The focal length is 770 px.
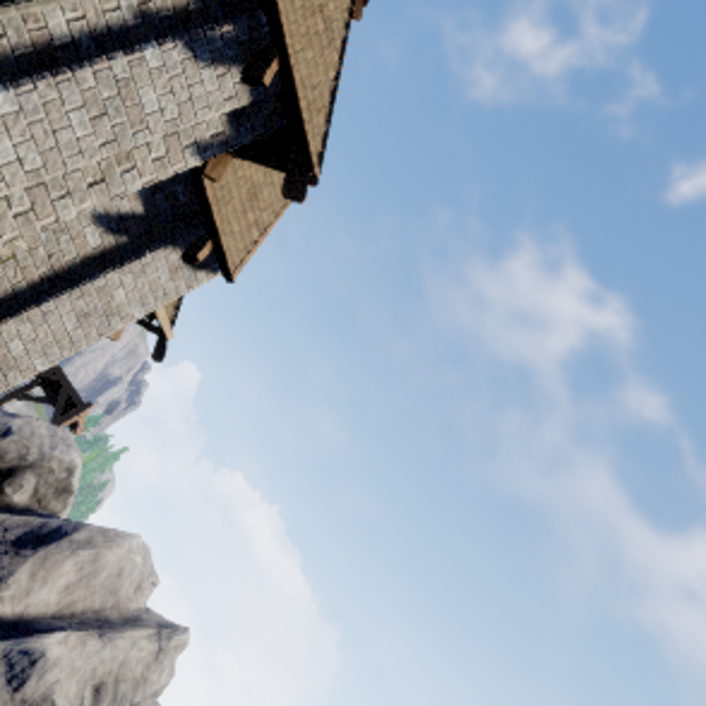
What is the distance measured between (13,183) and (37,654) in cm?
411

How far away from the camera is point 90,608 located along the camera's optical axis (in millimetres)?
8330

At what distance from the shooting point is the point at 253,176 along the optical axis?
13.8 metres

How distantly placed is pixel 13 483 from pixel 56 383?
29591mm

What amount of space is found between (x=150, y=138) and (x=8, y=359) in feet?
15.3

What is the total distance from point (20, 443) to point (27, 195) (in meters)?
2.39

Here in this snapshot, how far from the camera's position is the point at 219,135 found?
926 centimetres

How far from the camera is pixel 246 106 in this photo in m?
9.33

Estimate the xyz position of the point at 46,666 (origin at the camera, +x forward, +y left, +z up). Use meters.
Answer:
(7.26, 2.35, -2.37)

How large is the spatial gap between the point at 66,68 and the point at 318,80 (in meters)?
3.18

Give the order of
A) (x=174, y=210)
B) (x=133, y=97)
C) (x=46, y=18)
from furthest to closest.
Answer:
(x=174, y=210) → (x=133, y=97) → (x=46, y=18)

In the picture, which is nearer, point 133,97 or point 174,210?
point 133,97

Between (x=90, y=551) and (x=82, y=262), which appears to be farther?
(x=82, y=262)

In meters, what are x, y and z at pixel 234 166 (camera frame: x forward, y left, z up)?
(13.16, 1.96, 3.26)

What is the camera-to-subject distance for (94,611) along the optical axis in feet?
27.4

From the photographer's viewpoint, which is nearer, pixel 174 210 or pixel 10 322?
pixel 10 322

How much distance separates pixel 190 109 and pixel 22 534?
449cm

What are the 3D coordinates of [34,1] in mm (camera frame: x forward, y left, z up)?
(7385, 2971, 3385)

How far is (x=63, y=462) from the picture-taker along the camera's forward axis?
8.59 metres

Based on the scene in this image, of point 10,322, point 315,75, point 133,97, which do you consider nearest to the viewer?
point 133,97

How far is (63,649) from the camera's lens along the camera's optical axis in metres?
7.42

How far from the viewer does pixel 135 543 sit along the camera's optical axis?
898cm

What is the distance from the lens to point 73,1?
7677 millimetres
